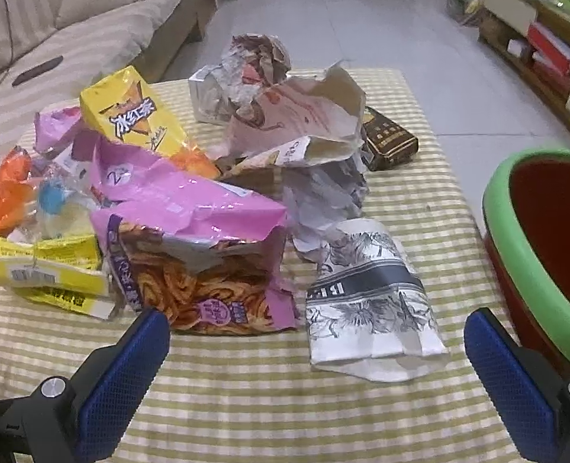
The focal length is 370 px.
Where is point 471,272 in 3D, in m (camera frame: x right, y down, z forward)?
(0.131, 0.031, 0.234)

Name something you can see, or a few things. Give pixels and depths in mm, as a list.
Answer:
- green-checked table (293, 434): 180 mm
- pink snack bag (205, 251): 168 mm
- black-and-white paper bag (370, 310): 200 mm

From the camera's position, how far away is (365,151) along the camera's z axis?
1.020 feet

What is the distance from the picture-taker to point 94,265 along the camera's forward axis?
0.228 metres

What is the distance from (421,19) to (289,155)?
2.294 m

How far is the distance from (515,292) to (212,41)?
6.583ft

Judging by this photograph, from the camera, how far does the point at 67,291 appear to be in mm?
235

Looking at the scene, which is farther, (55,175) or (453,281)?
(55,175)

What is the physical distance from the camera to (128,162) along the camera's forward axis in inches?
7.84

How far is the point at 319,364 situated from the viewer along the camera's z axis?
7.46 inches

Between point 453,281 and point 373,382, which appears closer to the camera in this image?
point 373,382

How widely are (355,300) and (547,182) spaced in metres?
0.256

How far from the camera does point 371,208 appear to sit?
0.285 metres

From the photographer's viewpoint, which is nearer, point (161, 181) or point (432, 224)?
point (161, 181)

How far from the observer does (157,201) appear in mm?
183

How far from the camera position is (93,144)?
191 mm

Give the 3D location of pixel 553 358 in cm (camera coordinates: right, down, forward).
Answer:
(16.8, 8.5, 17.6)

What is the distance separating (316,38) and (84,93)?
1.726 meters
